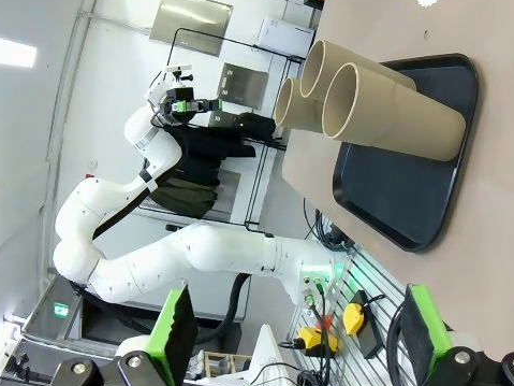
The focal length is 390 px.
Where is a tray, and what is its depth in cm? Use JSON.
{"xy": [399, 193], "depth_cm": 55.2}
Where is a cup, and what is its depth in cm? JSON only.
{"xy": [370, 110], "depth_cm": 38.3}
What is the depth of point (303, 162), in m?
0.987
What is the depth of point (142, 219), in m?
4.228
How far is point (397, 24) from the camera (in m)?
0.645
